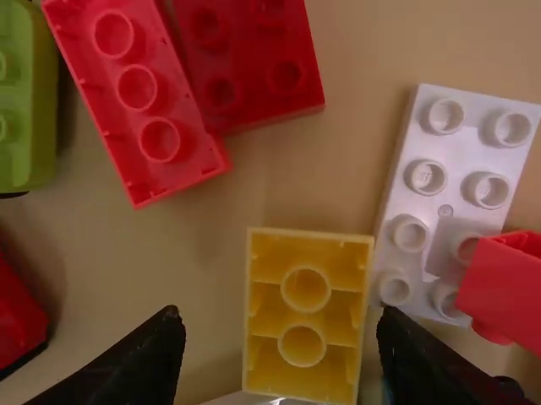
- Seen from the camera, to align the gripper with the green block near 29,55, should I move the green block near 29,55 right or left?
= right
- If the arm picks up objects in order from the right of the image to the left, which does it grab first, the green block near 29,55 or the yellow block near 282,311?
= the yellow block
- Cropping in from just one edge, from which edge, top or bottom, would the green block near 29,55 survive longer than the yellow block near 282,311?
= bottom
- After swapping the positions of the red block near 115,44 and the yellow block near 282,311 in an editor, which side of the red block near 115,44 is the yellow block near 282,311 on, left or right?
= left
